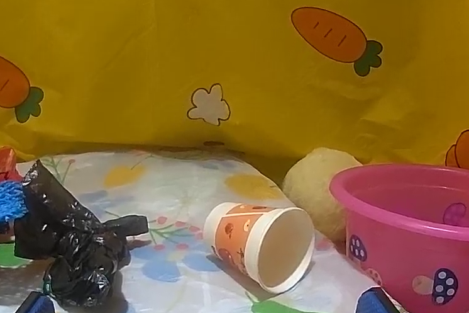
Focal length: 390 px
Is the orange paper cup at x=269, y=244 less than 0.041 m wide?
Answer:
No.
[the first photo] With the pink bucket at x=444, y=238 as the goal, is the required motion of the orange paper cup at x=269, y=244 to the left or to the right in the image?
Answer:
right
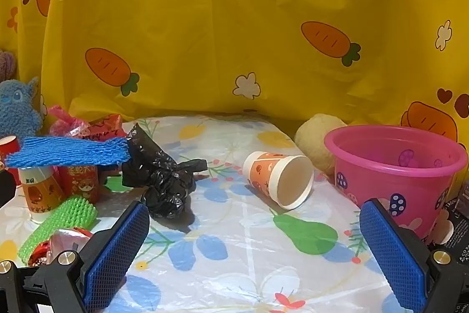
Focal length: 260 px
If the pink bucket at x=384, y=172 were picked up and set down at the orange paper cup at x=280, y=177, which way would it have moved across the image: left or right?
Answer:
left
